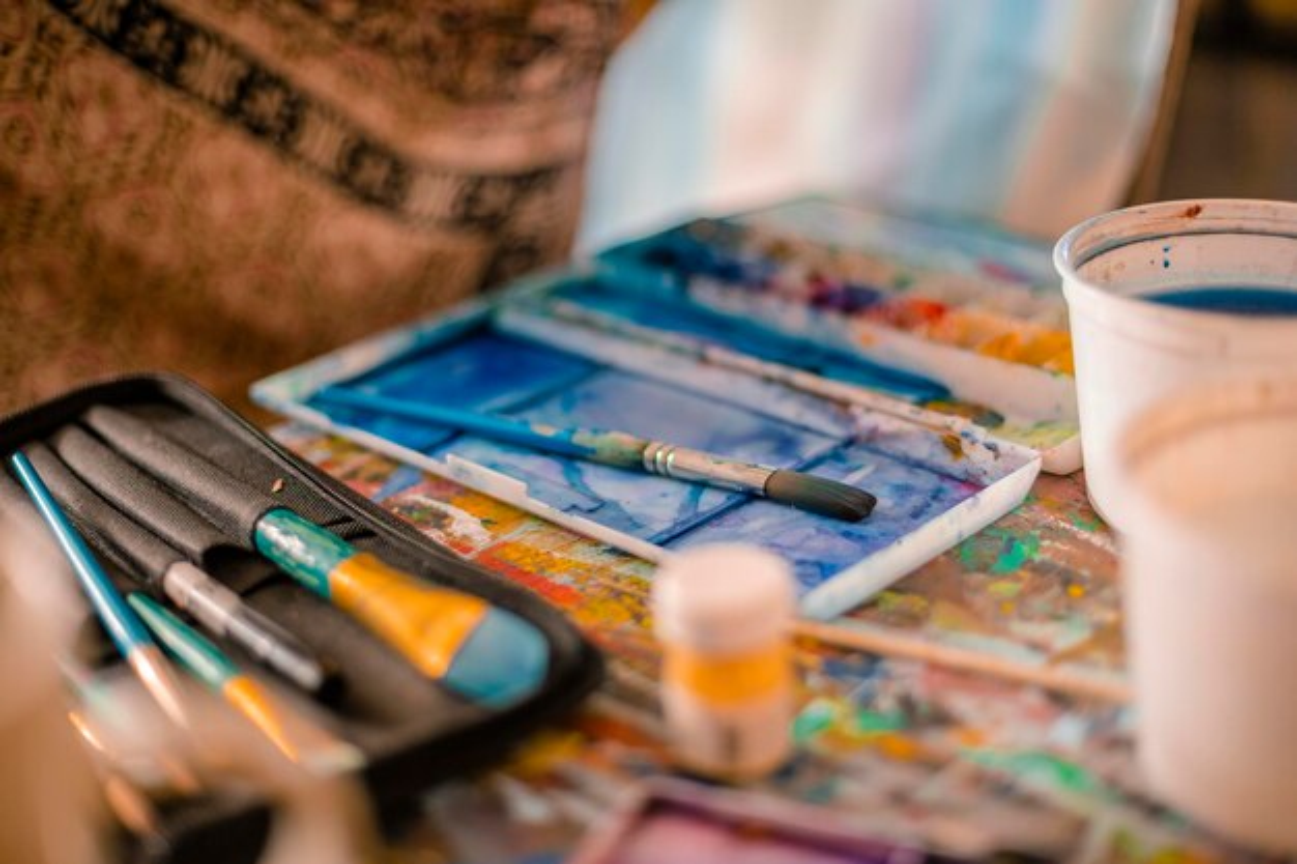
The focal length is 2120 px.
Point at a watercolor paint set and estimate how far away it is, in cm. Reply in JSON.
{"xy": [738, 394], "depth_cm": 64.4}
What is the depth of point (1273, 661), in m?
0.451
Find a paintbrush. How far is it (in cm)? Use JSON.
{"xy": [632, 454], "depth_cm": 60.4}
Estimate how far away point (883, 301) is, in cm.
68.0
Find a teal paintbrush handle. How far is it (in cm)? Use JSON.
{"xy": [83, 564], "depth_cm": 54.7}
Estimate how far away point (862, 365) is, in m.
0.660
